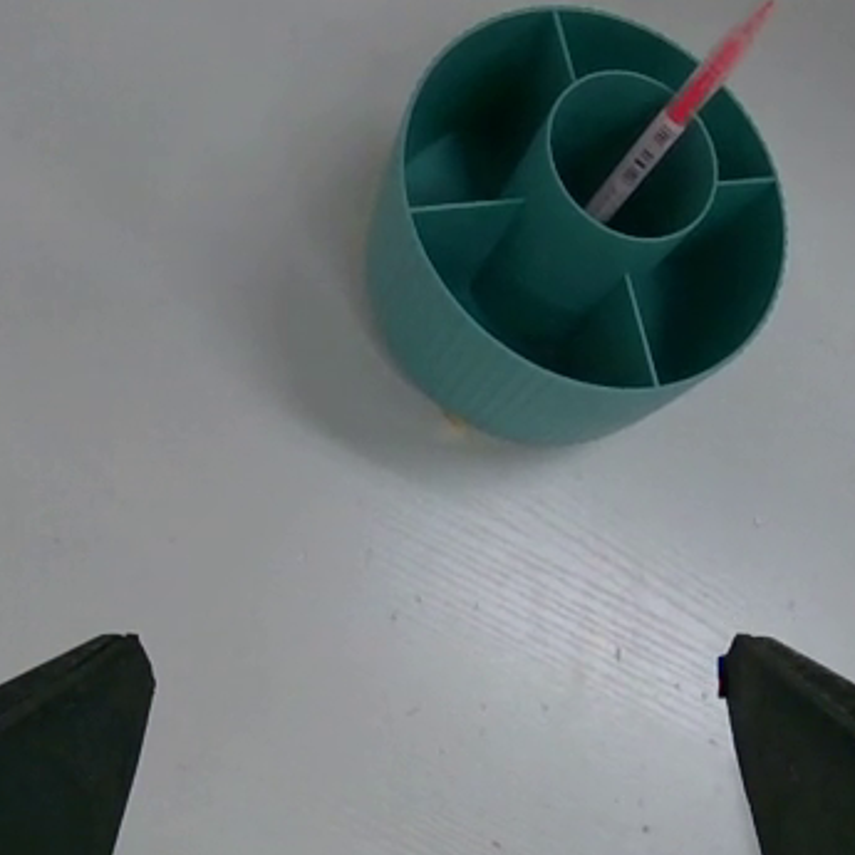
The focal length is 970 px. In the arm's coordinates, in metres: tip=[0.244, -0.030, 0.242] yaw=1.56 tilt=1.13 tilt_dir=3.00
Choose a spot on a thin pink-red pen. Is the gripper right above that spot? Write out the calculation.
Thin pink-red pen: pixel (677, 112)
Going straight down, the gripper lands at: (288, 727)
Offset right in the image ≈ 0.109 m
Offset up in the image ≈ 0.198 m
Image right, in the arm's axes = (cos(yaw), sin(yaw)) = (cos(1.56), sin(1.56)) = (0.011, 1.000)
Image up, in the arm's axes = (-sin(yaw), cos(yaw)) = (-1.000, 0.011)
Move = offset right × image right + offset up × image up = 0.109 × (0.011, 1.000) + 0.198 × (-1.000, 0.011) = (-0.197, 0.111) m
New position = tip + move = (0.244, -0.030) + (-0.197, 0.111) = (0.047, 0.081) m
Distance to move = √((-0.197)² + 0.111²) = 0.226 m
Lined up (within 0.02 m)? 0.226 ≥ 0.02, so no
